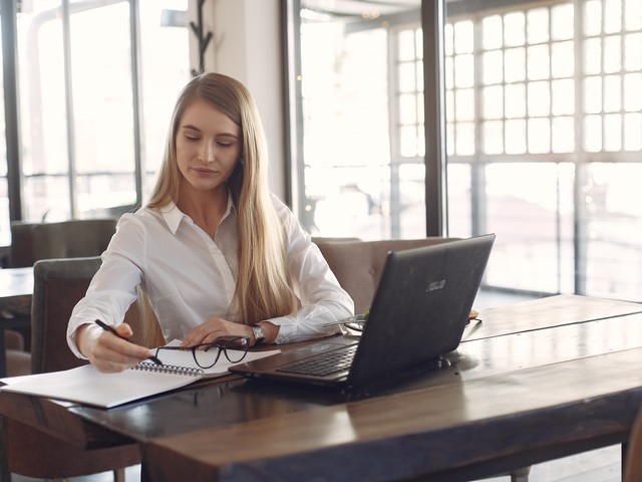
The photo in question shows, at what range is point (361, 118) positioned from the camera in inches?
174

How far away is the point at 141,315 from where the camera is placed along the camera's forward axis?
2.21m

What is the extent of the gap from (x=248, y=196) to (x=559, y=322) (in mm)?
773

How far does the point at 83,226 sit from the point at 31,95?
2907mm

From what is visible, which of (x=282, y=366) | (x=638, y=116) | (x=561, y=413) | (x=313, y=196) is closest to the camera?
(x=561, y=413)

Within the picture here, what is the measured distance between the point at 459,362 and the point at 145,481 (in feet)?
1.96

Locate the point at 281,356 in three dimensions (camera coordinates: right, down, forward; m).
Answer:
(-0.07, 0.21, 1.64)

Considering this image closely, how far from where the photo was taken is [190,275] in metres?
2.06

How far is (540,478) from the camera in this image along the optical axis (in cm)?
298

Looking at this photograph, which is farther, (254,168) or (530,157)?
(530,157)

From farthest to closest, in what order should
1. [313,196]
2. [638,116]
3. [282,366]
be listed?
[313,196], [638,116], [282,366]

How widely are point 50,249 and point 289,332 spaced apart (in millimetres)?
2299

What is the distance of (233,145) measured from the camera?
2.08 m

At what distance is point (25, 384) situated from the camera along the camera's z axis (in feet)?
4.91

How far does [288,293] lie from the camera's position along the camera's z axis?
216 cm

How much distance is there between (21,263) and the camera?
13.0 feet

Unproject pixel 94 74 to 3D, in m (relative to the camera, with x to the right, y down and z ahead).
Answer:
(-1.56, -1.14, 6.18)

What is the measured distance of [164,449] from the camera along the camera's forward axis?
109cm

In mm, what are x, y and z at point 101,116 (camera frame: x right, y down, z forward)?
(-1499, -847, 6137)

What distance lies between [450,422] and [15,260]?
315cm

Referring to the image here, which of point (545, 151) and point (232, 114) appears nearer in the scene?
point (232, 114)

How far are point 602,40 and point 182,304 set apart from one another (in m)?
1.88

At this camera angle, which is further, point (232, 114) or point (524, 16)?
point (524, 16)
